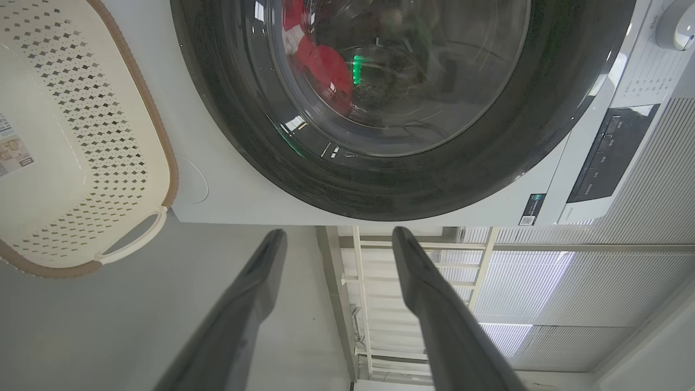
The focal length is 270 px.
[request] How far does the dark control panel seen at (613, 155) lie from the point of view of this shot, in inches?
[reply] 13.7 in.
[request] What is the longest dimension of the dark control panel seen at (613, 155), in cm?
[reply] 13.8 cm.
